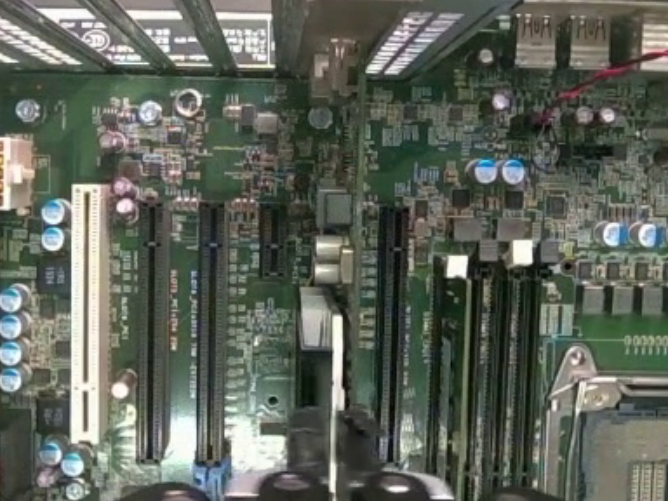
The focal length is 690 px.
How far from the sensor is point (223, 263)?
0.771ft

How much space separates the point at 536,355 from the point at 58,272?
0.168 metres

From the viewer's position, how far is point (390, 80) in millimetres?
233

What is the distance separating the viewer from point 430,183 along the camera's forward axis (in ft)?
0.784

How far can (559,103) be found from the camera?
8.66 inches

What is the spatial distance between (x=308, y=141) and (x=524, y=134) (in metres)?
0.075

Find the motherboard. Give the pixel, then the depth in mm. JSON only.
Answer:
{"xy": [249, 242], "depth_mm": 236}

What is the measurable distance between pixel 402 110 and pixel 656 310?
0.112m

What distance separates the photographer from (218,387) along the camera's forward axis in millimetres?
239

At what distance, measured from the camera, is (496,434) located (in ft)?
0.811

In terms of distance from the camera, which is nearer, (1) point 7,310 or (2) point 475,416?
(1) point 7,310

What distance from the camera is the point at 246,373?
0.787 feet

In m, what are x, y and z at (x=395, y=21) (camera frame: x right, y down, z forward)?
(0.013, -0.049, 0.144)

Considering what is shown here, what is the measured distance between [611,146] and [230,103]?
0.129 metres

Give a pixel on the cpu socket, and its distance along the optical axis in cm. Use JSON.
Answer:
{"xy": [649, 461], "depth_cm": 25.2}

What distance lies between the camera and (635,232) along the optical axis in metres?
0.241

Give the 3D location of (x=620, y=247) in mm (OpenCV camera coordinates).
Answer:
(100, -1, 245)

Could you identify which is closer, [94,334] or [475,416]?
[94,334]
